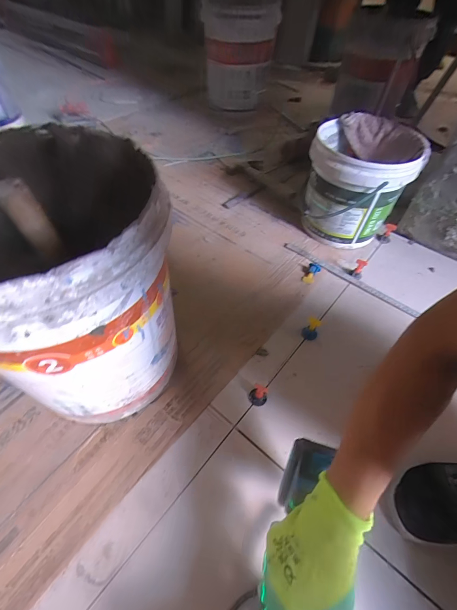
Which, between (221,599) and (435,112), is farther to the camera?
(435,112)

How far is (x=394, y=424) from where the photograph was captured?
29.8 cm

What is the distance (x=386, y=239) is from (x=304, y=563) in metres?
0.766

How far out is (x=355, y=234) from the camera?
75.2 cm

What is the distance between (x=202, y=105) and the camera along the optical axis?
1157mm

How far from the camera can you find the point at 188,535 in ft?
1.414

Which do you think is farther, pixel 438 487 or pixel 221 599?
pixel 438 487

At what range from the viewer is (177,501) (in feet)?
1.483

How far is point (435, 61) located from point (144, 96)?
1.109m

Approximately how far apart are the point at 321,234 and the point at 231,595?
73.8cm

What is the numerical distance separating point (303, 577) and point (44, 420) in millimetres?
450

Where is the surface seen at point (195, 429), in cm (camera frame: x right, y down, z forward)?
(-5.7, 21.4, 51.0)

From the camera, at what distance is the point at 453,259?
0.759 m

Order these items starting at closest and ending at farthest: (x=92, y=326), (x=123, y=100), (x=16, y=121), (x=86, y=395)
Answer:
(x=92, y=326), (x=86, y=395), (x=16, y=121), (x=123, y=100)

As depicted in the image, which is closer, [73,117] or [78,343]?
[78,343]

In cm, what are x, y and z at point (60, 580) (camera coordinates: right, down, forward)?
(-22.2, 36.4, 39.1)

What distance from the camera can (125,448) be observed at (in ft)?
1.590

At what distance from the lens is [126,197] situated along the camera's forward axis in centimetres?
43.5

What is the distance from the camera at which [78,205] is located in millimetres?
447

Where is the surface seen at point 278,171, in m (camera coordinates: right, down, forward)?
(0.169, -0.446, 0.989)

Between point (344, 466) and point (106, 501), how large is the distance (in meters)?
0.357

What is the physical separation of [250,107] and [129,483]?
1.321 meters

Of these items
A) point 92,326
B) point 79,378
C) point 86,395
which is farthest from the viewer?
point 86,395
